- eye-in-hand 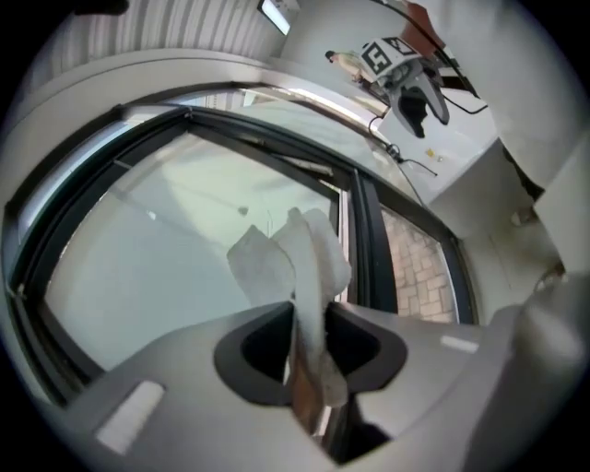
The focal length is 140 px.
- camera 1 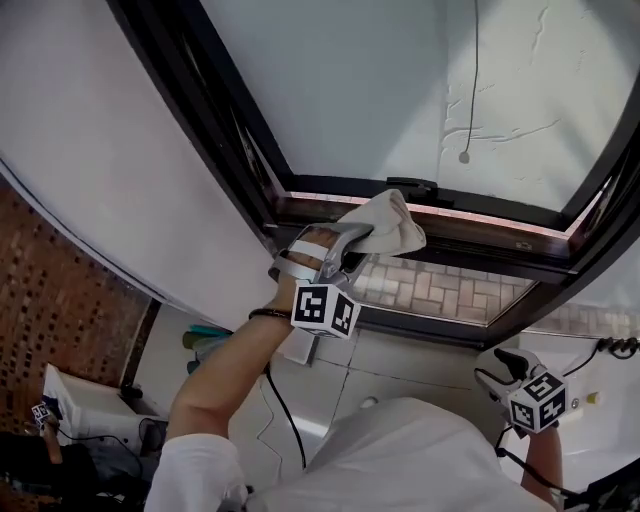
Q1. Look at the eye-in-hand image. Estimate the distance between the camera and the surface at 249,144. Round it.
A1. Roughly 0.46 m

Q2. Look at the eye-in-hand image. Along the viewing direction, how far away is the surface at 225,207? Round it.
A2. Roughly 0.35 m

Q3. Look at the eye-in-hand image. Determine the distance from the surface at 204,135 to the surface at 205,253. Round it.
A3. Roughly 0.51 m

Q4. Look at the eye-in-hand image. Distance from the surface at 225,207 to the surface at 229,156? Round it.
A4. Roughly 0.26 m

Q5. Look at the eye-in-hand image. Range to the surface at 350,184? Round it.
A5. Roughly 0.46 m

